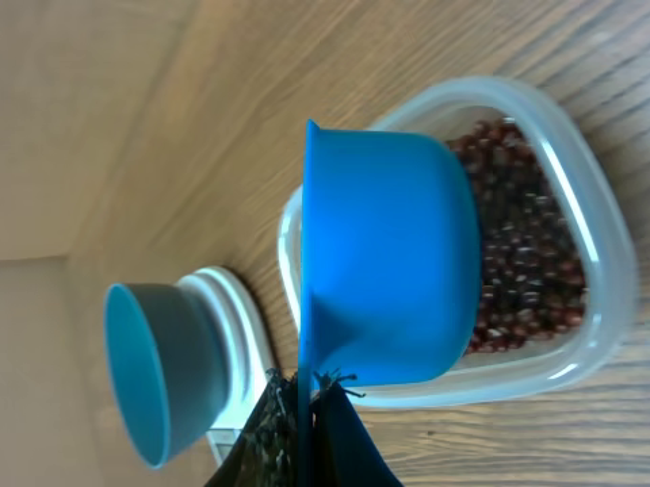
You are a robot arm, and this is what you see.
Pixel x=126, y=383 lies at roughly forty-five centimetres from the camera.
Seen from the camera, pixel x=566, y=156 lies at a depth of thirteen centimetres.
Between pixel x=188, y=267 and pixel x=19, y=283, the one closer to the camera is pixel x=188, y=267.
